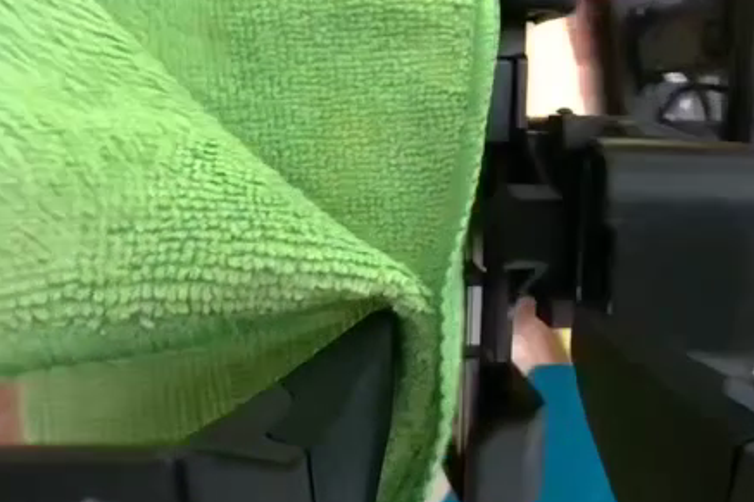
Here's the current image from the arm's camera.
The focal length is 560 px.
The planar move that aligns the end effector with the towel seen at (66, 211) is 69 millimetres to the left and 29 millimetres up.
